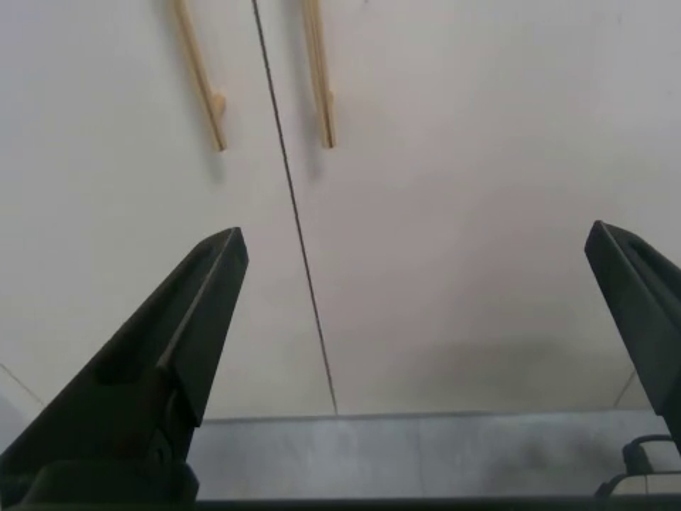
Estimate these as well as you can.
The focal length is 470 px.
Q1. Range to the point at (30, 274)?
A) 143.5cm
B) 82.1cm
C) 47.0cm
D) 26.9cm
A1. C)

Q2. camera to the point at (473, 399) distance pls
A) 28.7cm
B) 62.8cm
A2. B)

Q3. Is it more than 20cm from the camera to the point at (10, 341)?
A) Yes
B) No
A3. A)

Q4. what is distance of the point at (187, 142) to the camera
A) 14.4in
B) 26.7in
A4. A)

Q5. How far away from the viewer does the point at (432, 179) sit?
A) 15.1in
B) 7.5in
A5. A)

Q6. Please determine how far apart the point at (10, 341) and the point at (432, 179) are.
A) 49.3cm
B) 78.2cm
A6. A)

